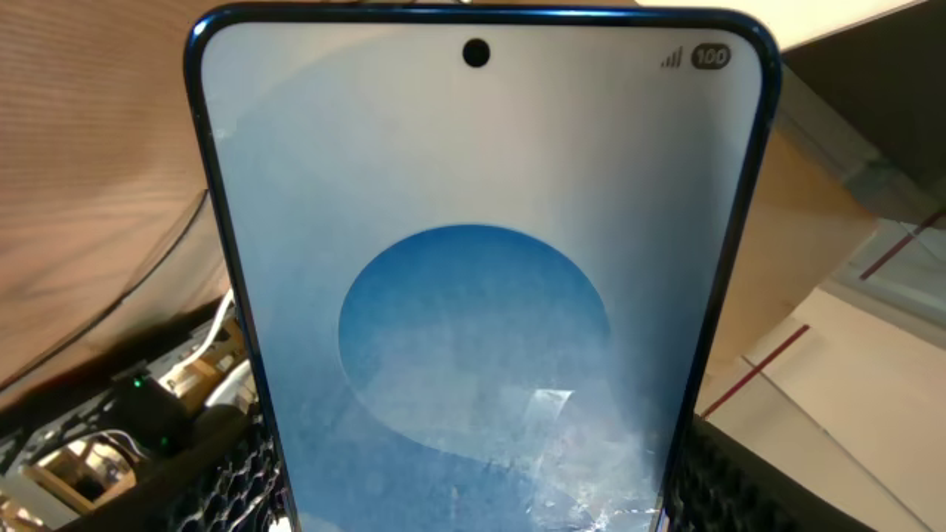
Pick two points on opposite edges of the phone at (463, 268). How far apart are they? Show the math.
True span ~ 8.0 cm
Edges: (229, 268), (730, 268)
Span in the image = 730 - 229 = 501 px
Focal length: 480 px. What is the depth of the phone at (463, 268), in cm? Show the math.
Distance = focal length * true span / span in the image = 480 * 8.0 / 501 = 7.7 cm
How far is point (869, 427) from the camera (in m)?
2.059
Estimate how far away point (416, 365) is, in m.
0.084
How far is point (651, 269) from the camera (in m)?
0.076
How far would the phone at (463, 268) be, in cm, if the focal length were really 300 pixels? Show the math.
Distance = focal length * true span / span in the image = 300 * 8.0 / 501 = 4.8 cm
